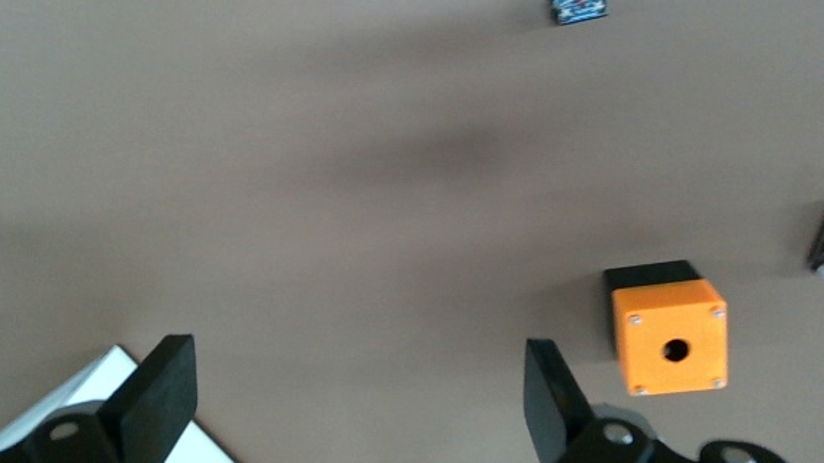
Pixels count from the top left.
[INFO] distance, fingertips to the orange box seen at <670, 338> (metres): 0.34
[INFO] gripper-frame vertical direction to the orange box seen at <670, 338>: down
